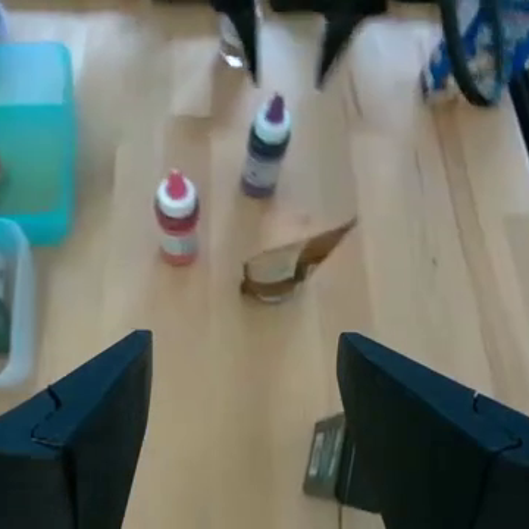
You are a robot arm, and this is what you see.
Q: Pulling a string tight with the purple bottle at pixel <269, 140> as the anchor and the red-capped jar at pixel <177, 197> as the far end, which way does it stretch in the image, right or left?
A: left
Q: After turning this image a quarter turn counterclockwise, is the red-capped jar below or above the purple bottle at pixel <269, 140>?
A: below
